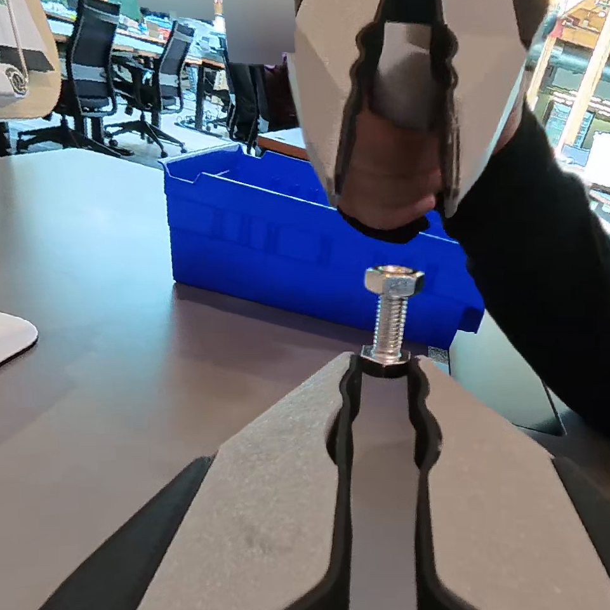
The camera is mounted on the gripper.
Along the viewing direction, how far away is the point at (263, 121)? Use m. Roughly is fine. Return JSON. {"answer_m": 3.79}
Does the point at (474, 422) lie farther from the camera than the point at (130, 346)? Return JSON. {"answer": false}
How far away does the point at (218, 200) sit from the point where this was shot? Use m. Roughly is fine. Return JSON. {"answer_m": 0.46}
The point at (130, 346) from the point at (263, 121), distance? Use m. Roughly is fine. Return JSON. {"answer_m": 3.60}
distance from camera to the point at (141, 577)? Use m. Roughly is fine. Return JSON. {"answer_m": 0.07}
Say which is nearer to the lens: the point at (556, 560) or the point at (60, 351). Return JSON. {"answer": "point at (556, 560)"}
